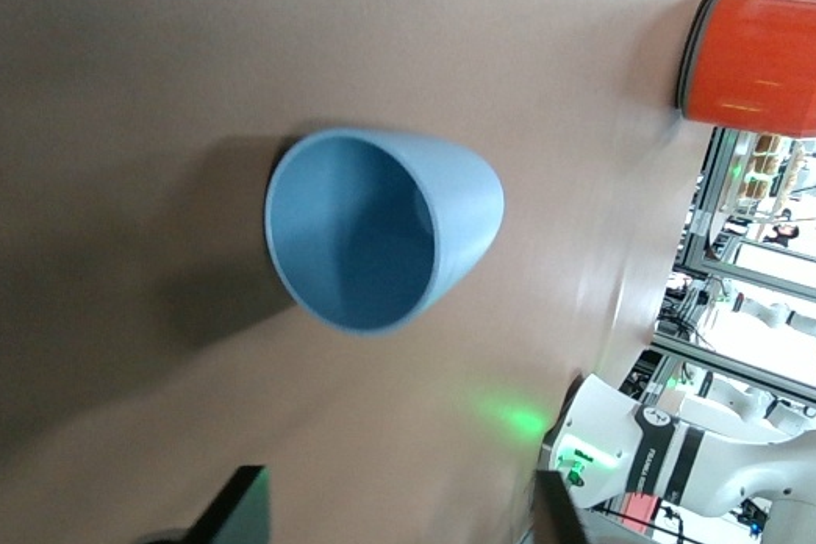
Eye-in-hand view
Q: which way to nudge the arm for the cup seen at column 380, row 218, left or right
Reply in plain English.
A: Left, I think.
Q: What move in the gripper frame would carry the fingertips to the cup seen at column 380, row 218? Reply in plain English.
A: You'd move 19 mm to the left, 84 mm up and 146 mm forward.
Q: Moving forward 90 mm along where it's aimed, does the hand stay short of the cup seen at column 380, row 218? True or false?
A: true
